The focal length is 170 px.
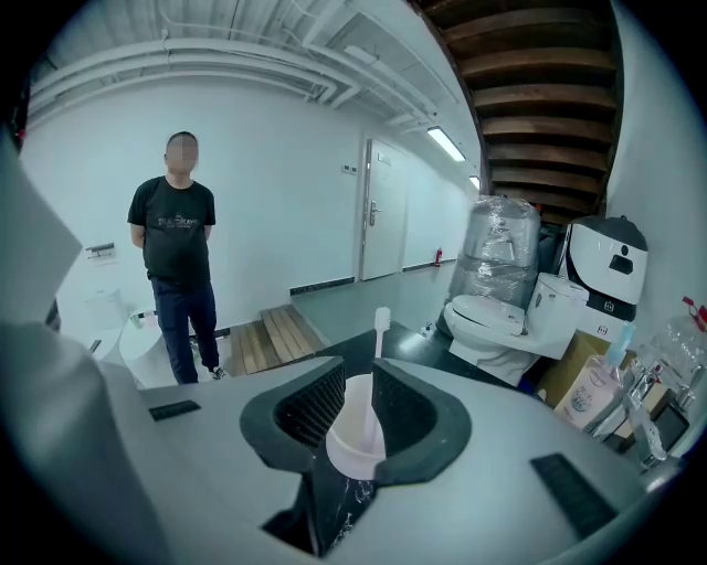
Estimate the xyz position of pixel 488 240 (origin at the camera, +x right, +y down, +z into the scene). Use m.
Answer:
(0.876, -0.271, 0.907)

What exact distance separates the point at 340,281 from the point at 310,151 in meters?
1.602

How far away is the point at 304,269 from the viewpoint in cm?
187.8

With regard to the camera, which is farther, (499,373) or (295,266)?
(295,266)

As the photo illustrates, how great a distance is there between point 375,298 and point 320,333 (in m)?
0.895

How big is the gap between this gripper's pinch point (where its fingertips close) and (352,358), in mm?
231

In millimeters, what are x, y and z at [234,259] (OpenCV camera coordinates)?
(-1169, -208, 1409)

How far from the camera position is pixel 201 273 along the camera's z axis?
75.7 centimetres

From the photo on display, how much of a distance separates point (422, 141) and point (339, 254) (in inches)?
98.92

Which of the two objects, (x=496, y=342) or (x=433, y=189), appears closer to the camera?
(x=496, y=342)

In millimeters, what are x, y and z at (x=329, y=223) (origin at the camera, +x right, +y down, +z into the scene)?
(-297, -678, 1880)

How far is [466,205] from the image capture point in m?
3.742

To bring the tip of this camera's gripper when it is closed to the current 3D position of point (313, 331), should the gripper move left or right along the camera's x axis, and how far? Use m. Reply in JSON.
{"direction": "left", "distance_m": 0.393}

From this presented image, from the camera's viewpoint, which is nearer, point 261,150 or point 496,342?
point 496,342

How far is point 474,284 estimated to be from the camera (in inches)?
40.19

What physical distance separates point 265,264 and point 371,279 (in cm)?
154.5

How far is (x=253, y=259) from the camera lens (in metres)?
1.517

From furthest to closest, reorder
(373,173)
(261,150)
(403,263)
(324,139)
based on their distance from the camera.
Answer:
(403,263), (373,173), (324,139), (261,150)

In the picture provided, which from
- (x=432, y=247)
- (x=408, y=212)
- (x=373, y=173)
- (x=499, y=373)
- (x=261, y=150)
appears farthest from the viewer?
(x=432, y=247)

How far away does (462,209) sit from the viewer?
3.620 m

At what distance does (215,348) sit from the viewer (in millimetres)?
1035

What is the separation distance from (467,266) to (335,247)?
1.459m

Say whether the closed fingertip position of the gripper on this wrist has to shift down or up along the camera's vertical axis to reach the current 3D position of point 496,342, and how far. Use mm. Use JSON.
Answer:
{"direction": "down", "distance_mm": 235}

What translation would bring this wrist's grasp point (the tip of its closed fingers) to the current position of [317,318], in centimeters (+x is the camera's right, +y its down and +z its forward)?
(-38.0, 33.1, 156.7)

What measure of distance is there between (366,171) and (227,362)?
261.5 centimetres

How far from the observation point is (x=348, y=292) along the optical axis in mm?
2167

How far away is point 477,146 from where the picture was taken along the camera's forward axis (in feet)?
6.819
